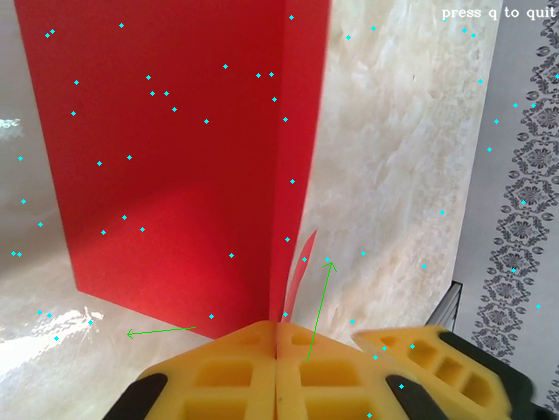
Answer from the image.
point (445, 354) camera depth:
0.129 m
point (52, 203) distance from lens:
0.096 m
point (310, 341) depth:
0.078 m
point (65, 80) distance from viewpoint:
0.090 m
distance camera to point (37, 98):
0.088 m
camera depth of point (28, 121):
0.088 m
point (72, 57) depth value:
0.089 m
